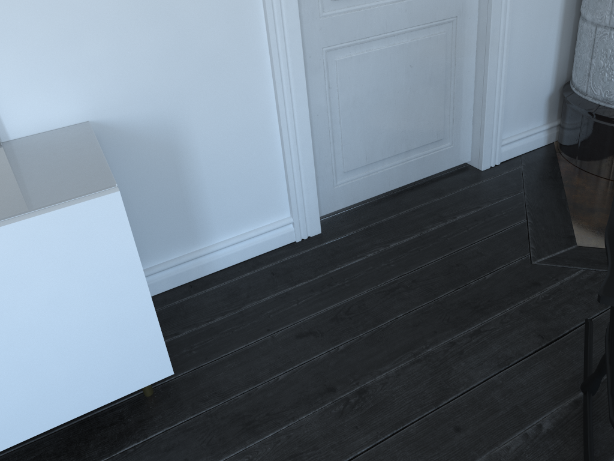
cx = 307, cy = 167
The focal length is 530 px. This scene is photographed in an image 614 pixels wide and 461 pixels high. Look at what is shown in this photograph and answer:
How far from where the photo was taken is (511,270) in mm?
1961

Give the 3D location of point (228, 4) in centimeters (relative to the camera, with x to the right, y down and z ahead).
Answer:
(-26, -55, 177)

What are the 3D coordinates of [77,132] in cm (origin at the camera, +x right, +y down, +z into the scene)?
(-390, -60, 898)

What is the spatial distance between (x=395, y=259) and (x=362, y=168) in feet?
1.56

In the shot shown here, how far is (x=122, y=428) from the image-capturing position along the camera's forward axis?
59.8 inches

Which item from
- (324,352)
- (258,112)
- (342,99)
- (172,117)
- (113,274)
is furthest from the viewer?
(342,99)

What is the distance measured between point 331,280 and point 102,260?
3.12ft

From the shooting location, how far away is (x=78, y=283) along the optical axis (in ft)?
4.21

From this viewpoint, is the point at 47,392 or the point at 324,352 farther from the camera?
the point at 324,352

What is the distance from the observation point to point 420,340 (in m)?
1.70

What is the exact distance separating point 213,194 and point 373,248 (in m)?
0.68

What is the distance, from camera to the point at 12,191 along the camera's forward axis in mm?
8239

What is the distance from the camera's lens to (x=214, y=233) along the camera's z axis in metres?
2.08

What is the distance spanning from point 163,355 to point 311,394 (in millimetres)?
446

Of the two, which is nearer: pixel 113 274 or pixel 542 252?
pixel 113 274

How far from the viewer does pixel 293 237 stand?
7.35 ft

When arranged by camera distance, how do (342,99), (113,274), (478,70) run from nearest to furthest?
1. (113,274)
2. (342,99)
3. (478,70)

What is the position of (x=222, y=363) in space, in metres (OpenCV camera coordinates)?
(-0.27, 0.63, 1.70)

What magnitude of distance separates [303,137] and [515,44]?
116 cm

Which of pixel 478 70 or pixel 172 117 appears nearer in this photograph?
pixel 172 117

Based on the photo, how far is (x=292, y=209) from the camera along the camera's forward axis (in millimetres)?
2180

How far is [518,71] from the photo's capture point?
2.54m

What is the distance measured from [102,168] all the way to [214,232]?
790cm
